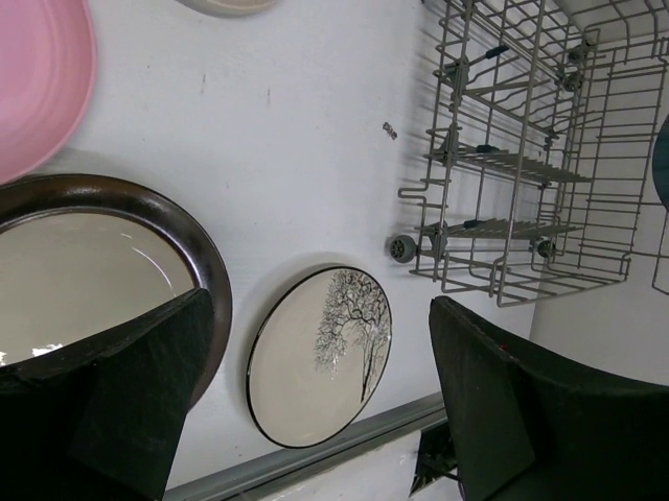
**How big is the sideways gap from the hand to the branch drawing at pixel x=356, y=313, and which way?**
3.2 centimeters right

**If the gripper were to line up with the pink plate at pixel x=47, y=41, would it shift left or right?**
left

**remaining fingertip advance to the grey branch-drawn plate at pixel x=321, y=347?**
14.0 centimeters

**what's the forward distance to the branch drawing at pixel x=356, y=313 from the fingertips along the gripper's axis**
18.4 centimeters

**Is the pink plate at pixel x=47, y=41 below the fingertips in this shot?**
no

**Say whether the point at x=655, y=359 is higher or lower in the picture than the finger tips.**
lower

